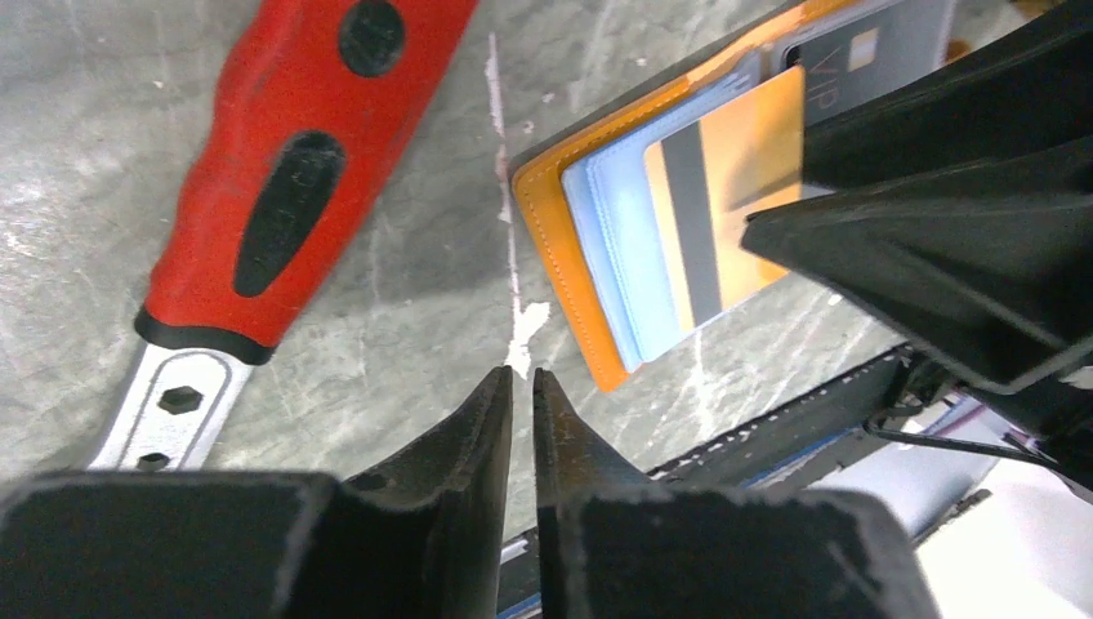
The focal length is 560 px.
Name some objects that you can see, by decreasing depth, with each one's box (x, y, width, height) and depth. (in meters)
- orange leather wallet: [513, 0, 348, 391], 0.157 m
- red handled tool: [89, 0, 388, 471], 0.106 m

